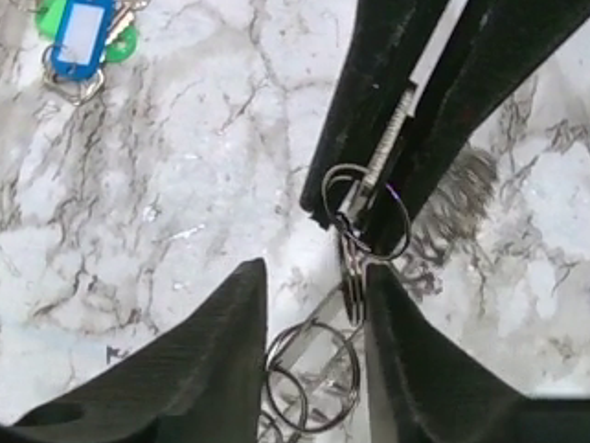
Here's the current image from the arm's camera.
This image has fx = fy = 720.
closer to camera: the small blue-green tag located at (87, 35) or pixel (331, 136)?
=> Of the small blue-green tag located at (87, 35) and pixel (331, 136), the shallower in depth is pixel (331, 136).
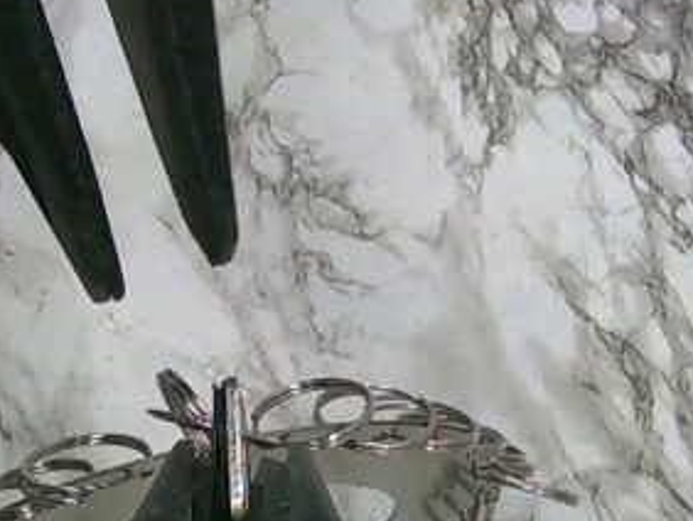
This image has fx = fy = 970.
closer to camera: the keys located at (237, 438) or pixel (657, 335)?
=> Of the keys located at (237, 438) and pixel (657, 335), the shallower in depth is the keys located at (237, 438).
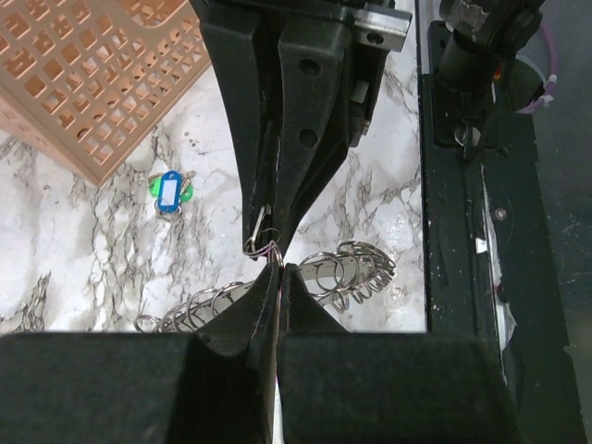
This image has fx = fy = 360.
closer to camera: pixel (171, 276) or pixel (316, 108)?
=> Of pixel (171, 276) and pixel (316, 108), the shallower in depth is pixel (316, 108).
